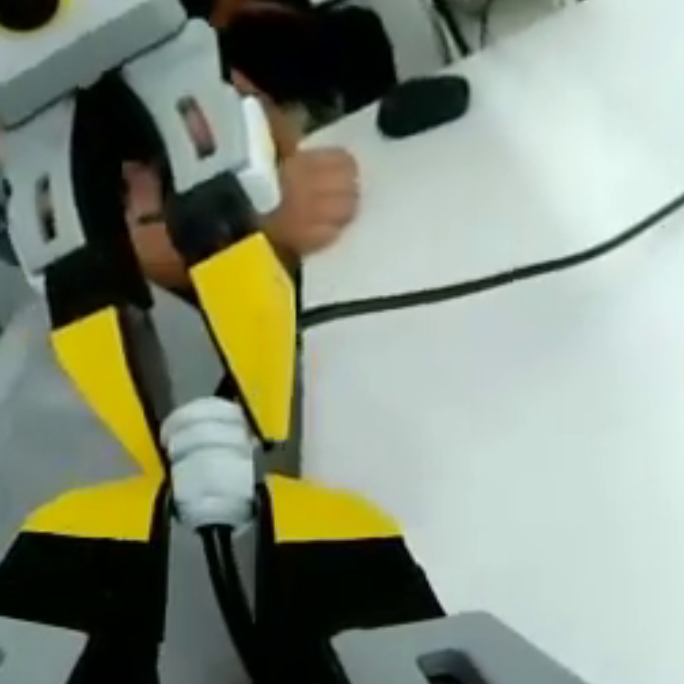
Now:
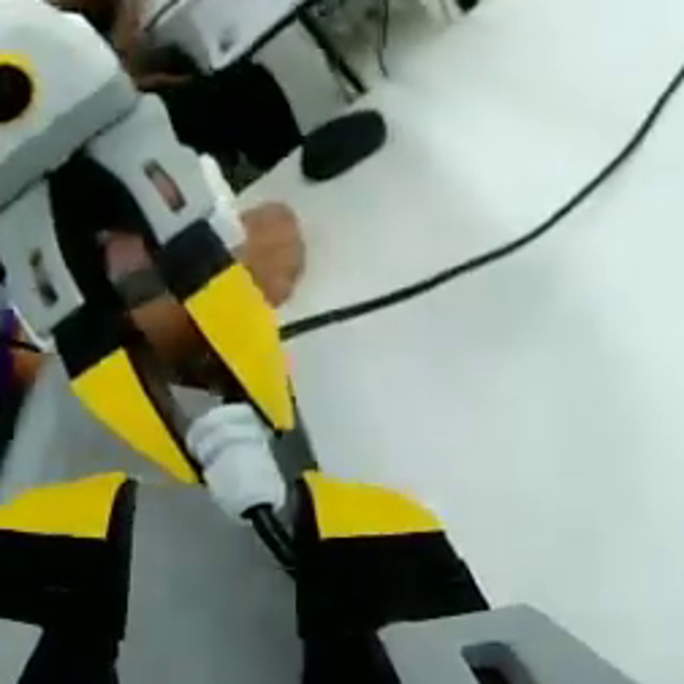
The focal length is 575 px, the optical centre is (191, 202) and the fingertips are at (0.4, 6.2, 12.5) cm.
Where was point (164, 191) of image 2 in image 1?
[194, 133]
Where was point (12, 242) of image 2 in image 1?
[22, 162]
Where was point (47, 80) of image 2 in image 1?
out of view
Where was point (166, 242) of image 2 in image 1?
[185, 194]
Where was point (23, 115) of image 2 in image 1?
[46, 26]
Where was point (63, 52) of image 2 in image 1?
out of view
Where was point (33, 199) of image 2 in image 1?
[55, 117]
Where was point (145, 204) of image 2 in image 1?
[171, 145]
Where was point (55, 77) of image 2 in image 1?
out of view
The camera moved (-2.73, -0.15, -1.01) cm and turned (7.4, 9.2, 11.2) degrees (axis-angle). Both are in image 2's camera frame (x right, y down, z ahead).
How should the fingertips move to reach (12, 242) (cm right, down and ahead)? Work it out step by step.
Same point in image 1: (22, 162)
Lens distortion: small
Without the rotation = (22, 162) rotated by (-7.4, -9.2, -11.2) degrees = (-82, 281)
Parallax in x = -82 - 12 = -94 px
Pixels from centre = -82 - 191 = -273 px
Depth = (focal length * move right - pixels from centre * move ahead) / parallax = (575 * (-2.73) - (-273) * (-1.01)) / (-94) = (-1569.75 - 275.73) / (-94) = -1845.48 / (-94) = 19.6 cm
Right of the camera ~ -6.4 cm
Down from the camera ~ 1.4 cm
From the fingertips = (right, down, depth) - fingertips = (-6.4, 1.4, 19.6) - (0.4, 6.2, 12.5) = (-6.8, -4.8, 7.1) cm
Is that point where the fingertips would close? no
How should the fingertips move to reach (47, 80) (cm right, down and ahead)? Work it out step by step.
Same point in image 1: out of view, so can't triangulate
Depth ~ 18.4 cm
Right of the camera ~ -4.8 cm
Down from the camera ~ -4.1 cm
From the fingertips = (right, down, depth) - fingertips = (-4.8, -4.1, 18.4) - (0.4, 6.2, 12.5) = (-5.2, -10.3, 5.9) cm
Is that point where the fingertips would close? no
